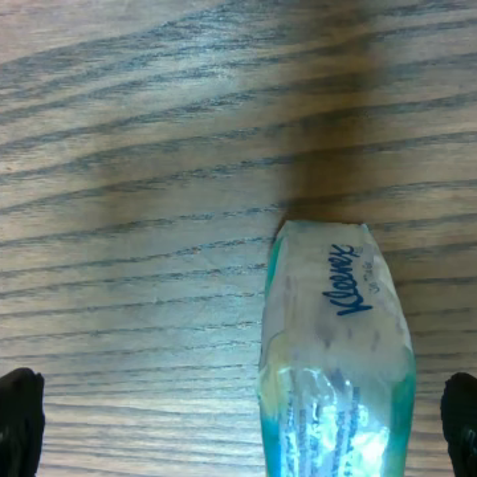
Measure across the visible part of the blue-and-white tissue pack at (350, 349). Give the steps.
Physical span ≈ 2.6 cm
Endpoints: (263, 349), (411, 349)
Span in pixels = 411 - 263 = 148 px
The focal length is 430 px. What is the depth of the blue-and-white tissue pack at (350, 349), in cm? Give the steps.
Distance = focal length · physical span / span in pixels = 430 · 2.6 / 148 = 7.6 cm
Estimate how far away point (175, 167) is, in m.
0.110
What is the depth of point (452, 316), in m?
0.124
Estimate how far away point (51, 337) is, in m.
0.139
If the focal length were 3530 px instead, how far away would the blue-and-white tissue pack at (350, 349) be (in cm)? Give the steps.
Distance = focal length · physical span / span in pixels = 3530 · 2.6 / 148 = 62.0 cm
